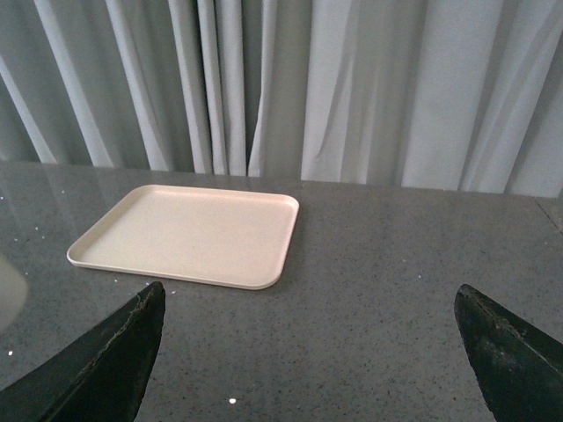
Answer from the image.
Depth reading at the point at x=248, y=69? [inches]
23.5

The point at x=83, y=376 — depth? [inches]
2.5

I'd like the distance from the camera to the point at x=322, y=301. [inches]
16.5

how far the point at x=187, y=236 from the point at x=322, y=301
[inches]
9.2

